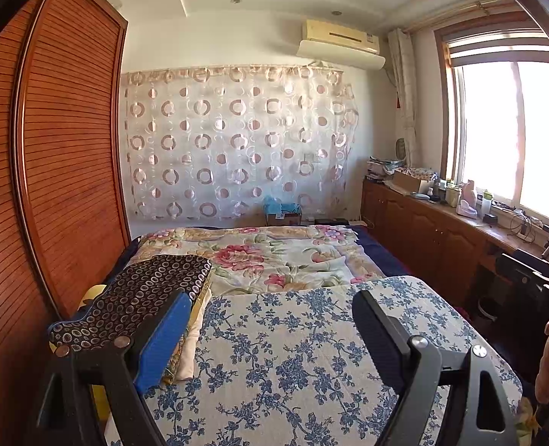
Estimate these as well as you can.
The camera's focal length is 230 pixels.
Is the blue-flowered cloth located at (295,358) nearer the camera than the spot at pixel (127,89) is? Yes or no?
yes
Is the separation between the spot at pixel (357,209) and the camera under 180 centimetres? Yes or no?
no
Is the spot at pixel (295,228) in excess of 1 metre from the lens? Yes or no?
yes
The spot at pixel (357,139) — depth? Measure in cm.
209.7 centimetres.
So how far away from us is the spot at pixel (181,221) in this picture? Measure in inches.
Roughly 82.4 inches.
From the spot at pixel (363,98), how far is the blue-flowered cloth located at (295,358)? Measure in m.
Looks like 2.346 metres.
